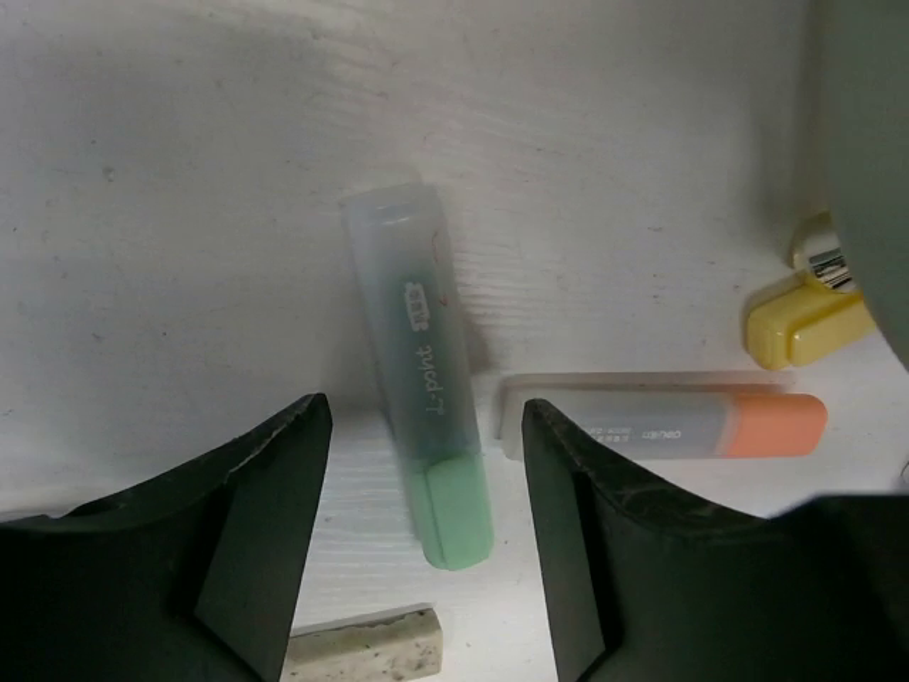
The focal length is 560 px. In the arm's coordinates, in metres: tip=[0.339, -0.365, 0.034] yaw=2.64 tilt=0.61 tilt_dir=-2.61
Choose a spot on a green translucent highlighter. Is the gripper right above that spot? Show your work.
Green translucent highlighter: at (406, 314)
Spot straight below the gripper: (423, 408)
Error right in the picture ≈ -0.003 m
Error up in the picture ≈ 0.026 m
Picture right, in the arm's axes = (cos(yaw), sin(yaw)) = (cos(2.64), sin(2.64)) = (-0.877, 0.481)
Picture up, in the arm's axes = (-sin(yaw), cos(yaw)) = (-0.481, -0.877)
Move = error right × picture right + error up × picture up = -0.003 × (-0.877, 0.481) + 0.026 × (-0.481, -0.877) = (-0.010, -0.024) m
Target = tip + move = (0.339, -0.365) + (-0.010, -0.024) = (0.329, -0.389) m
Distance to move = √((-0.010)² + (-0.024)²) = 0.026 m
Lined up (within 0.02 m)? 0.026 ≥ 0.02, so no
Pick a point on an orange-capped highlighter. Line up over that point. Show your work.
Orange-capped highlighter: at (669, 424)
Spot straight below the gripper: (423, 408)
Error right in the picture ≈ 0.082 m
Error up in the picture ≈ -0.019 m
Picture right, in the arm's axes = (cos(yaw), sin(yaw)) = (cos(2.64), sin(2.64)) = (-0.877, 0.481)
Picture up, in the arm's axes = (-sin(yaw), cos(yaw)) = (-0.481, -0.877)
Move = error right × picture right + error up × picture up = 0.082 × (-0.877, 0.481) + (-0.019) × (-0.481, -0.877) = (-0.063, 0.056) m
Target = tip + move = (0.339, -0.365) + (-0.063, 0.056) = (0.276, -0.309) m
Distance to move = √((-0.063)² + 0.056²) = 0.084 m
Lined up before the move (within 0.02 m)? 0.084 ≥ 0.02, so no
